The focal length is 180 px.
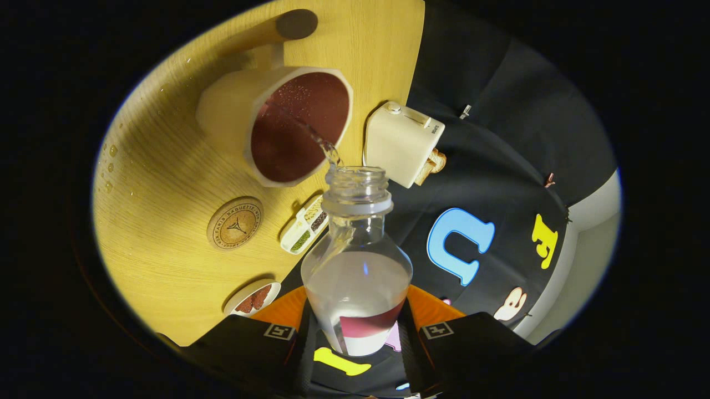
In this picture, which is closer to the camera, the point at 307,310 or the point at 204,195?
the point at 307,310

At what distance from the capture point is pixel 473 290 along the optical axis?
58.4 cm

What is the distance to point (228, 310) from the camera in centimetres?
21.7

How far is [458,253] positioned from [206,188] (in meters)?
0.78

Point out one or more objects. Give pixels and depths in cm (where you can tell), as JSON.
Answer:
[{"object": "clear plastic bottle", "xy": [358, 260]}, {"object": "wooden table", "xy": [166, 166]}, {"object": "round cork coaster", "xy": [235, 224], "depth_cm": 18.9}, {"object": "small dish", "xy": [253, 297]}, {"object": "cup", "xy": [296, 124]}, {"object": "dark round disc", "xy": [295, 24]}]

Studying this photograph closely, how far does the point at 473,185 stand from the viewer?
72.7 cm

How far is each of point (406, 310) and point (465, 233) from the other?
702mm

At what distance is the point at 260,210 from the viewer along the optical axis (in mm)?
231

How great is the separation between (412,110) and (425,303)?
42.4cm

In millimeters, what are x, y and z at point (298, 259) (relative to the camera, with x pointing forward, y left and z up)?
(482, 176, -172)

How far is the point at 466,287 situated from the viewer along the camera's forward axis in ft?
1.93

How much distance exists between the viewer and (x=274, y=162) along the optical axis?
109mm

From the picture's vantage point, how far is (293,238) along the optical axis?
0.34 meters

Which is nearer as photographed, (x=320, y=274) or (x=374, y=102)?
(x=320, y=274)

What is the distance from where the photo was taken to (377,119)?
35.9 cm

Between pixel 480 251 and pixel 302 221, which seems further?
pixel 480 251

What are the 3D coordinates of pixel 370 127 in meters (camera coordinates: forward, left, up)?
(0.373, -0.025, 0.206)

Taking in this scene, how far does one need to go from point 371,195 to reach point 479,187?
86.0 centimetres
